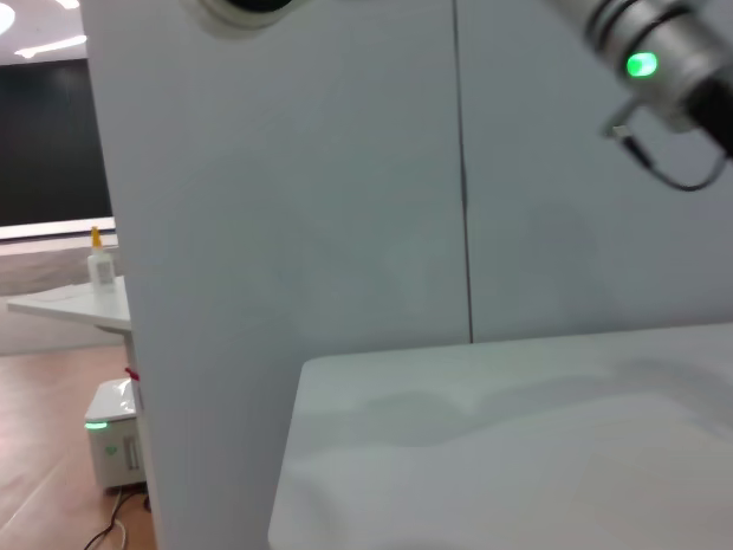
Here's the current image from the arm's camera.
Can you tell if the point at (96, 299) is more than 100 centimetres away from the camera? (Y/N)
Y
